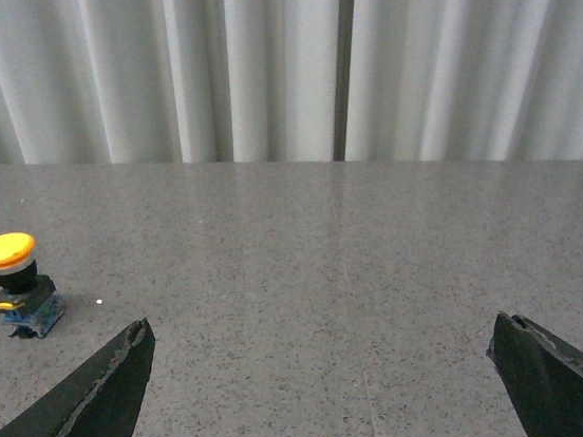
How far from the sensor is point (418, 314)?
1.121 feet

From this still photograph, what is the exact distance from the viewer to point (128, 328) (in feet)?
0.290

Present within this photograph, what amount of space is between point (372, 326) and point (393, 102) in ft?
1.423

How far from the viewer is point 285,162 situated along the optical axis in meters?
0.651

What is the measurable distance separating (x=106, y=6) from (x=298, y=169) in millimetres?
344

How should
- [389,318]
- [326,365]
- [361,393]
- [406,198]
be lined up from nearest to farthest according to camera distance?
[361,393] → [326,365] → [389,318] → [406,198]

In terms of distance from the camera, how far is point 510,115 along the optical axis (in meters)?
0.656

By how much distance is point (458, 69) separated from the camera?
2.042ft

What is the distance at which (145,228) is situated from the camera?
0.466 metres

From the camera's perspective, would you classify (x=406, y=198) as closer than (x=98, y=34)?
Yes

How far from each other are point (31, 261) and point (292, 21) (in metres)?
0.472

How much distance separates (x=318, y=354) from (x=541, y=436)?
0.742 feet

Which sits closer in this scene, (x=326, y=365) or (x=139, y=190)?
(x=326, y=365)

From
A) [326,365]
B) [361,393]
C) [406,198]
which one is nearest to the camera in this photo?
[361,393]

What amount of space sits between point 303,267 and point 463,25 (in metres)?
0.431

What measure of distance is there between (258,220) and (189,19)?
31.2 cm

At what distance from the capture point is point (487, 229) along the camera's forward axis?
18.55 inches

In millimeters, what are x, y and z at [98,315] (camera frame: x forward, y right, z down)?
(335, -158, 79)

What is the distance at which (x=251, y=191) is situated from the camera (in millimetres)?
556

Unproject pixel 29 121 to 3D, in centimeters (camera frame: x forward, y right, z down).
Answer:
(62.0, -39.5, -14.6)

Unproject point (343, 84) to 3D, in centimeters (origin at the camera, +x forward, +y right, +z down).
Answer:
(64.6, 7.8, -20.1)

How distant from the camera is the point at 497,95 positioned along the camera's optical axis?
0.658m

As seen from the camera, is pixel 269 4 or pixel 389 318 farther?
pixel 269 4
